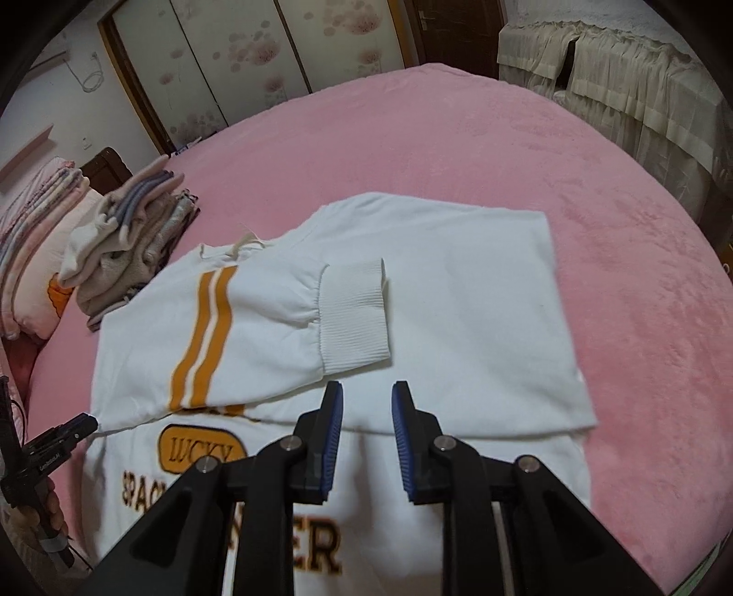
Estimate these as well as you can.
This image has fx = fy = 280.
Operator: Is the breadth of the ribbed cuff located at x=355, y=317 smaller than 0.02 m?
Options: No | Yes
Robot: No
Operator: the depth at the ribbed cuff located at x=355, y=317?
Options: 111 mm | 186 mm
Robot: 186 mm
